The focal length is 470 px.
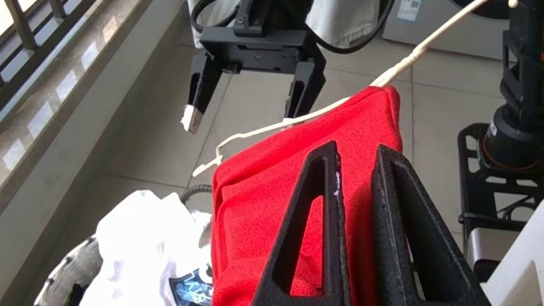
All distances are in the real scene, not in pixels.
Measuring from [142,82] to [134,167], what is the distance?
1.022 ft

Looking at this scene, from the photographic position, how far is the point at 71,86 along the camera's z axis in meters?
1.099

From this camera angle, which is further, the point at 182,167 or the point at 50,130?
the point at 182,167

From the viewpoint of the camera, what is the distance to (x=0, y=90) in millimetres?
983

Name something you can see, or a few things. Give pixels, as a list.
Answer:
- garment [270,203]

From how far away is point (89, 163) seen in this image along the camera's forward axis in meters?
1.229

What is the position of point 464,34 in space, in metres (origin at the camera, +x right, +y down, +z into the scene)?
(0.672, -0.413, 1.594)

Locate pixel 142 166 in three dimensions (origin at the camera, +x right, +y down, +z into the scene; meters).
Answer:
(-0.351, 0.039, 1.312)

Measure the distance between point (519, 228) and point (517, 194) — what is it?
7.6 centimetres

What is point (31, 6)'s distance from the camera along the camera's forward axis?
111.5cm

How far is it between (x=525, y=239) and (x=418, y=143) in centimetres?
97.6

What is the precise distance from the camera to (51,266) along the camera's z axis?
109.2 cm

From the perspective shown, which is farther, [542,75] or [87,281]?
[87,281]

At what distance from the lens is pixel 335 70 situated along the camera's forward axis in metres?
1.630

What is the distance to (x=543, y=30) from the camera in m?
0.520

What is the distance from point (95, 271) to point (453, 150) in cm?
104.4

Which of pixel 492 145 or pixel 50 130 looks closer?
pixel 492 145

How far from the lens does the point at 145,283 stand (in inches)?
26.95
